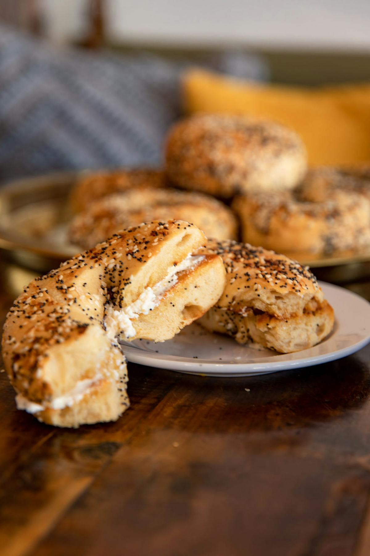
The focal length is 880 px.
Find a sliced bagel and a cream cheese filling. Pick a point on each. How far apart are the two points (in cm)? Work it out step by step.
Sliced bagel: pixel (267, 300), depth ≈ 41.9 cm
Cream cheese filling: pixel (145, 301), depth ≈ 39.0 cm
Offset in the image plane ≈ 5.7 cm
Depth offset = 41.9 - 39.0 = 2.9 cm
Total distance = √(offset in the image plane² + depth offset²) = √(5.7² + 2.9²) = 6.4 cm
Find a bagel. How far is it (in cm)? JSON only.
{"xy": [150, 211], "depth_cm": 59.4}
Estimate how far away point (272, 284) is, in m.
0.42
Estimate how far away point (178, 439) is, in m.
0.36
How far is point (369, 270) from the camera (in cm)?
56.6
